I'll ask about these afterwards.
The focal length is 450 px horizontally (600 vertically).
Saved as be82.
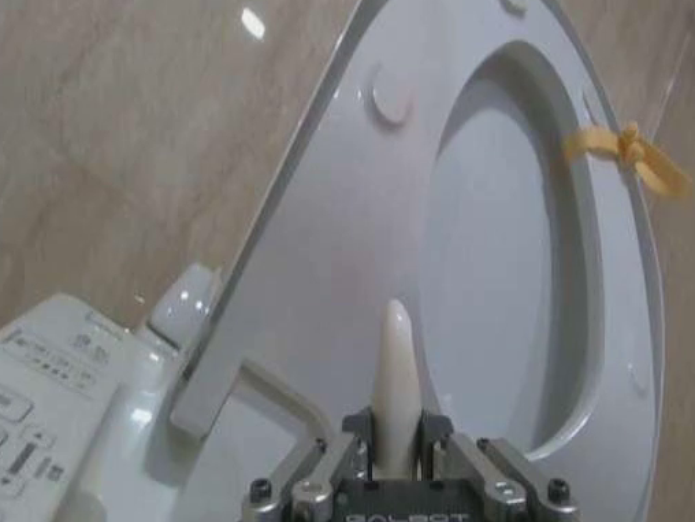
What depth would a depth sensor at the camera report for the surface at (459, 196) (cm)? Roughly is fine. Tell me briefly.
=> Around 40 cm.
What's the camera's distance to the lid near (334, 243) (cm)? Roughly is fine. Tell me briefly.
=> Maybe 27 cm.
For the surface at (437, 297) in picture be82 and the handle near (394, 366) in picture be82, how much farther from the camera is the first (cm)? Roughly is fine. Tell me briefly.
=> My estimate is 20 cm.
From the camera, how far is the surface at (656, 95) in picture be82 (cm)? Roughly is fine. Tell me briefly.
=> Around 91 cm.
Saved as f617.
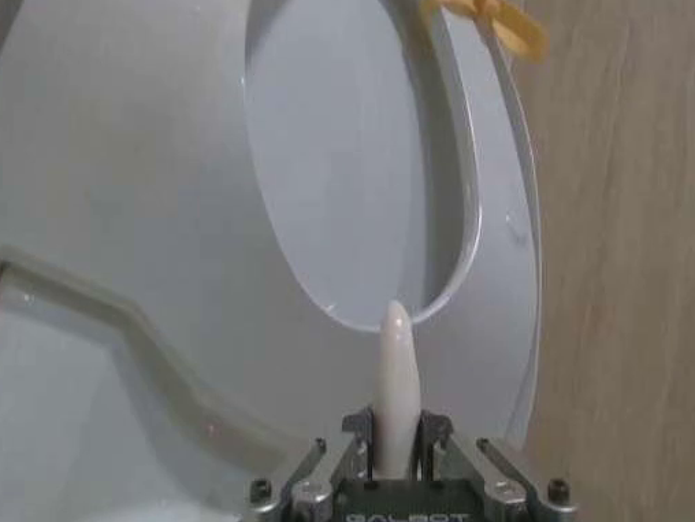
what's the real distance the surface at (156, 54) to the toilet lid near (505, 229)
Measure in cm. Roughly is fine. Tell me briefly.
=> roughly 27 cm
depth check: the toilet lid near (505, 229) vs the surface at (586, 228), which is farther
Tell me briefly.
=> The surface at (586, 228) is the more distant one.
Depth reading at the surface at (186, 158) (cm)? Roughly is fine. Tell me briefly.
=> 22 cm.
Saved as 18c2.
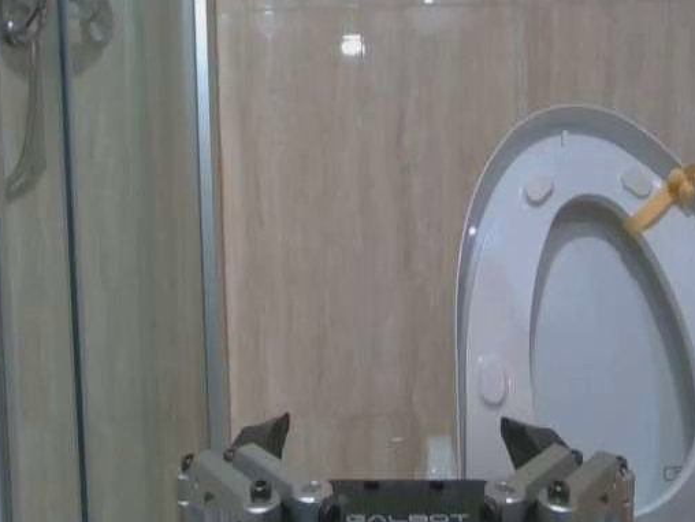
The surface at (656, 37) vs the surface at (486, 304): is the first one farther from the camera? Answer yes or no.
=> yes
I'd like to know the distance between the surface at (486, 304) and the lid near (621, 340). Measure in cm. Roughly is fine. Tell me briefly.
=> I get 20 cm.
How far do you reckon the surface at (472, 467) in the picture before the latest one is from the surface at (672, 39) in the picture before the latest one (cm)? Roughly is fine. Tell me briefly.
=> About 79 cm, straight-line.
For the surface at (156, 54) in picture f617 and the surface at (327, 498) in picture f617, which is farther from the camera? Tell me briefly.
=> Probably the surface at (156, 54) in picture f617.
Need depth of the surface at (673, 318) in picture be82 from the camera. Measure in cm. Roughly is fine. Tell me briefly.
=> Close to 71 cm.
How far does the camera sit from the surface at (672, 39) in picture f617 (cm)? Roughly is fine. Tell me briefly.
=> Estimated at 68 cm.
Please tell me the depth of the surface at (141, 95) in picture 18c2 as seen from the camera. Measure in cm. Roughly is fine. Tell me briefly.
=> It's about 71 cm away.
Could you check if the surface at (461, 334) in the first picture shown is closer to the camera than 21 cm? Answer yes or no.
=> no
